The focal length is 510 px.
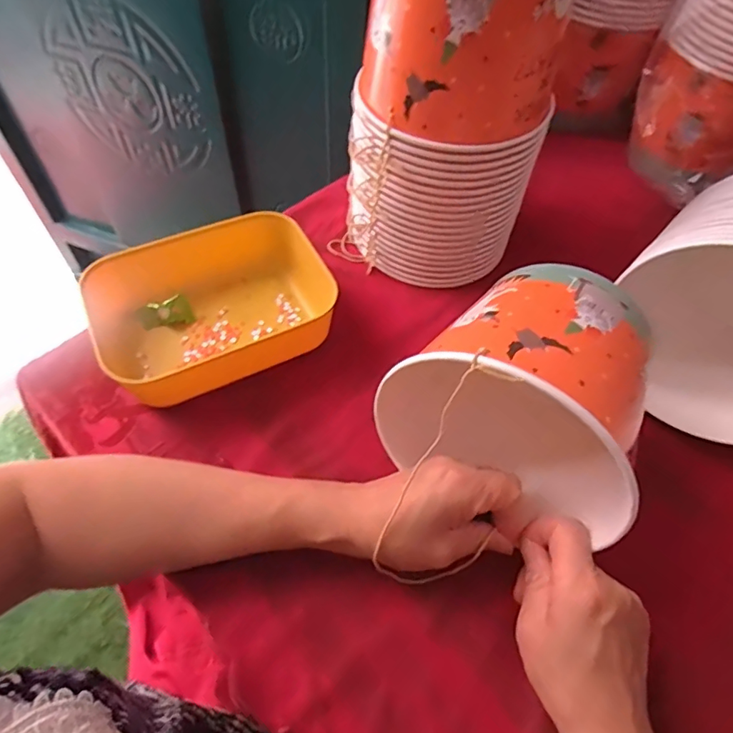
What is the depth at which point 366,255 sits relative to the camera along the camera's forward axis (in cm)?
51.5

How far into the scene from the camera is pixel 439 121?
372 mm

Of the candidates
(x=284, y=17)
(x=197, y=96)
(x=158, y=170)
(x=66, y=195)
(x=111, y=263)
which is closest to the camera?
(x=111, y=263)

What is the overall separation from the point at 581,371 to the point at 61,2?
2.712ft

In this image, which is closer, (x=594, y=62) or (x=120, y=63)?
(x=594, y=62)

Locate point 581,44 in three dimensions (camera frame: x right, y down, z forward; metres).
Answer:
(0.249, -0.373, 0.587)

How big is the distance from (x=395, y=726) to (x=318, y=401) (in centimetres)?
23.0

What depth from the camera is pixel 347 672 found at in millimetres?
318

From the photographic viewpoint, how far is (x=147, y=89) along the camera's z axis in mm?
711

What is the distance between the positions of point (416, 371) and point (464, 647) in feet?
0.604

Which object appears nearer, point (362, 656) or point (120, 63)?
point (362, 656)

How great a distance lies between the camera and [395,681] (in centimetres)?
31.6

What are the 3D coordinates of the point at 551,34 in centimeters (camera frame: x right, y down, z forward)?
(12.6, -22.6, 34.5)

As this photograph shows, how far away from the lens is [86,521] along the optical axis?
11.86 inches

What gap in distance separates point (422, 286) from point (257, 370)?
19.3 cm

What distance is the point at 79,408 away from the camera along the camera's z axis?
0.415 m

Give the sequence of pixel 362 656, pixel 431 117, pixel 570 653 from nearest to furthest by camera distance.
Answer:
1. pixel 570 653
2. pixel 362 656
3. pixel 431 117

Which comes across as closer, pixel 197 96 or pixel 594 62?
pixel 594 62

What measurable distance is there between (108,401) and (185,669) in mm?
282

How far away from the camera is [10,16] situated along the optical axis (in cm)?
84.0

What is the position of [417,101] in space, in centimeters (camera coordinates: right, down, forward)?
(3.7, -19.3, 36.7)

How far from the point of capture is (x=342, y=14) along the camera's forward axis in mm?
546

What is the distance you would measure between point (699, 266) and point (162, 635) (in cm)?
66.5
